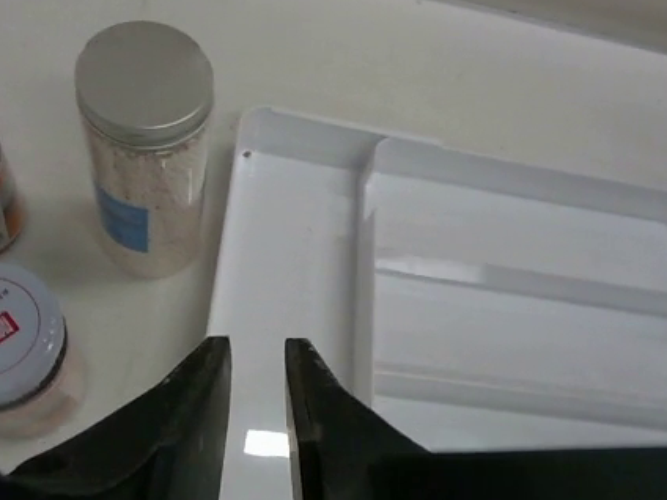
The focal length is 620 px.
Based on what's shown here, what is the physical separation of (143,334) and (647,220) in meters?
0.381

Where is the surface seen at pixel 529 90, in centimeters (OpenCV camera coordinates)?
(15.9, -13.0, 52.7)

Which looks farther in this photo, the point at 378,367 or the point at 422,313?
the point at 422,313

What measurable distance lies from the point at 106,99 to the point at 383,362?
8.84 inches

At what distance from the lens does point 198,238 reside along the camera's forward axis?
0.373 m

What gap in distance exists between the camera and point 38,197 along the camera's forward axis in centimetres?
37.4

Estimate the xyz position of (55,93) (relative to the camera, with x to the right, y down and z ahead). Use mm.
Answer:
(-192, -108, 412)

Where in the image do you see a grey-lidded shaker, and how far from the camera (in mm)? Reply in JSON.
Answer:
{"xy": [145, 147], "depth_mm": 253}

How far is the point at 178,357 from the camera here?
0.352 metres

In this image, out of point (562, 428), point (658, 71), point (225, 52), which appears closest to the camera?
point (562, 428)

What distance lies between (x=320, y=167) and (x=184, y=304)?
0.139 metres

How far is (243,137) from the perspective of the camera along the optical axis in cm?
40.3

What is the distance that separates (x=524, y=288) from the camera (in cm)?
42.7

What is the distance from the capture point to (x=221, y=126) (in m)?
0.433

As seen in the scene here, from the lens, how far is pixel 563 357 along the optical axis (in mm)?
416

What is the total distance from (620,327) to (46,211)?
391mm

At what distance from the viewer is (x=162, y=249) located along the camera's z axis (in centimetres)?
34.0

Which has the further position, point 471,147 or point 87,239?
point 471,147
